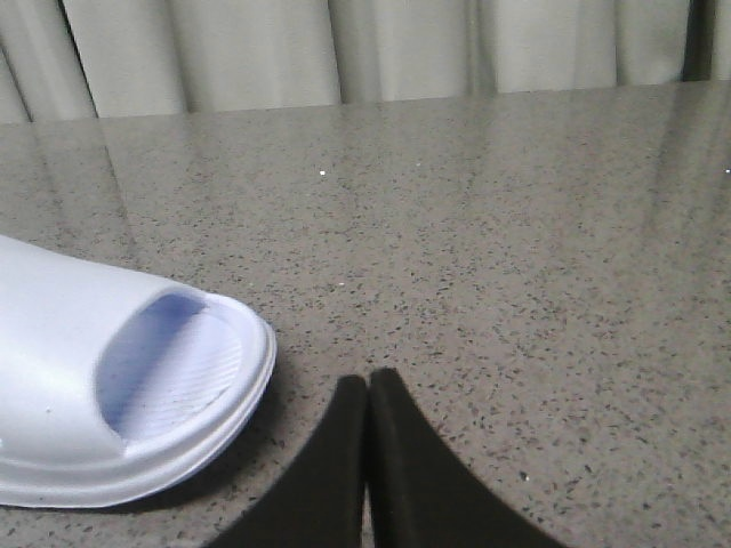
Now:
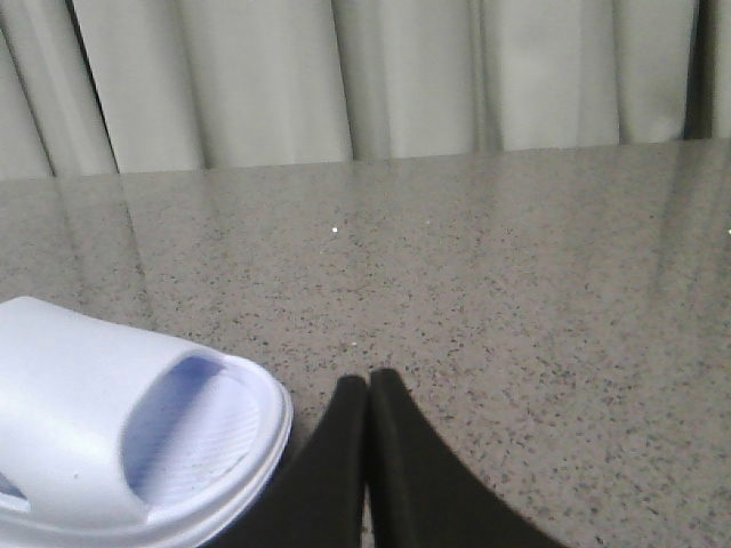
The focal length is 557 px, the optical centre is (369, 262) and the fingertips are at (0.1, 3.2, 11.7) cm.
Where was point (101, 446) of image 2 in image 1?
[74, 383]
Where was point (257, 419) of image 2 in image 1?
[239, 355]
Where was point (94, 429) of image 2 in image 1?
[67, 366]
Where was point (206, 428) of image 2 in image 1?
[187, 365]
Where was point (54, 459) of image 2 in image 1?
[25, 395]
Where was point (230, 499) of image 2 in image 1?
[210, 433]
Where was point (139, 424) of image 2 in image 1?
[118, 362]
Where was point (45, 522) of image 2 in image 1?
[18, 457]
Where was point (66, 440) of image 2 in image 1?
[38, 376]
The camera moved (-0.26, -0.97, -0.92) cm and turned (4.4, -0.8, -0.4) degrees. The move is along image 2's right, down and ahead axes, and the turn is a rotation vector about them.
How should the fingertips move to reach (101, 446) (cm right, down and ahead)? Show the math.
In image 1: (74, 383)
Lens distortion: small
Without the rotation = (74, 383) rotated by (-4.4, 0.8, 0.4) degrees = (77, 425)
Shift in x = 77 - 101 = -24 px
Pixels from centre = 77 - 369 = -292 px
Depth = (focal length · move right - pixels from centre · move ahead) / shift = (557 · (-0.26) - (-292) · (-0.92)) / (-24) = (-144.82 - 268.64) / (-24) = -413.46 / (-24) = 17.2 cm
Right of the camera = (x - centre x) · depth / focal length = (101 - 369) · 17.2 / 557 = -8.3 cm
Down from the camera = (y - centre y) · depth / focal length = (446 - 262) · 17.2 / 557 = 5.7 cm
Offset = (right, down, depth) - fingertips = (-8.3, 5.7, 17.2) - (0.1, 3.2, 11.7) = (-8.4, 2.5, 5.5) cm
If I closed now, would that point be between the fingertips? no
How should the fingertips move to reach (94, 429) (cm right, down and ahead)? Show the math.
In image 1: (67, 366)
Lens distortion: small
Without the rotation = (67, 366) rotated by (-4.4, 0.8, 0.4) degrees = (71, 408)
Shift in x = 71 - 94 = -23 px
Pixels from centre = 71 - 369 = -298 px
Depth = (focal length · move right - pixels from centre · move ahead) / shift = (557 · (-0.26) - (-298) · (-0.92)) / (-23) = (-144.82 - 274.16) / (-23) = -418.98 / (-23) = 18.2 cm
Right of the camera = (x - centre x) · depth / focal length = (94 - 369) · 18.2 / 557 = -9.0 cm
Down from the camera = (y - centre y) · depth / focal length = (429 - 262) · 18.2 / 557 = 5.5 cm
Offset = (right, down, depth) - fingertips = (-9.0, 5.5, 18.2) - (0.1, 3.2, 11.7) = (-9.1, 2.3, 6.5) cm
If I closed now, would that point be between the fingertips? no
